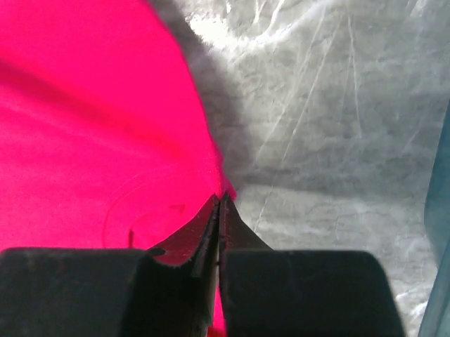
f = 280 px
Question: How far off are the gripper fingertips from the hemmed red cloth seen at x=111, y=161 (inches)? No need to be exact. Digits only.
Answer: 3

